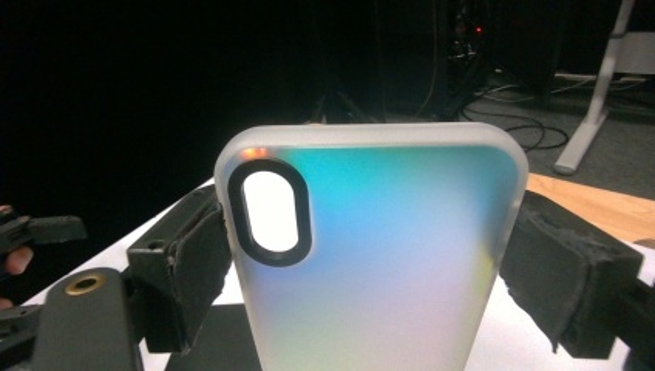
Comparing pixel <482, 302> and pixel <600, 322>, the more distant object is pixel <482, 302>.
The range from the camera to pixel <447, 172> is 0.075 meters.
The camera is separated from pixel <311, 271> by 0.088 meters.
In camera coordinates, pixel <475, 19> has a depth of 1.702 meters.
As the crow flies, pixel <23, 87> to pixel <600, 322> is 1.065 meters.
